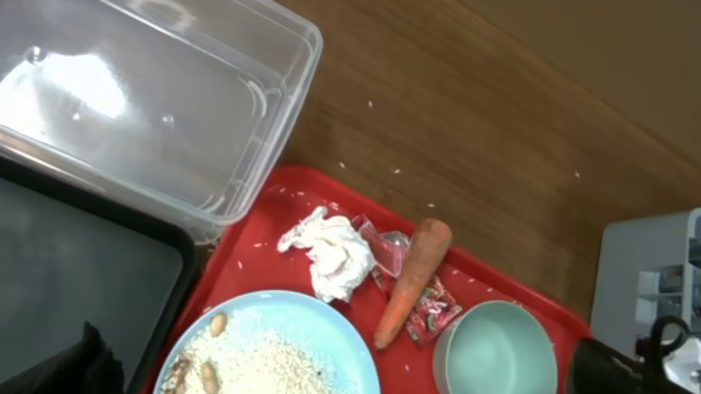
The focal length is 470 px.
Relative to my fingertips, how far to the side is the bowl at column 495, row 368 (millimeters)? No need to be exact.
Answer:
right by 150 millimetres
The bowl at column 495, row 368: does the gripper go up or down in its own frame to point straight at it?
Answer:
down
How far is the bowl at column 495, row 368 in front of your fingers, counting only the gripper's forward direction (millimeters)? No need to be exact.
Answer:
271 millimetres
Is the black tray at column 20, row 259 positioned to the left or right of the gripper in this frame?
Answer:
left
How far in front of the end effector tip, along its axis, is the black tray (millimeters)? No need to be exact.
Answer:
230 millimetres
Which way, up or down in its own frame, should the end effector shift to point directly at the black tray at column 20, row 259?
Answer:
down
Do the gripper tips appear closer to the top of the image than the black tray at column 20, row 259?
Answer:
no
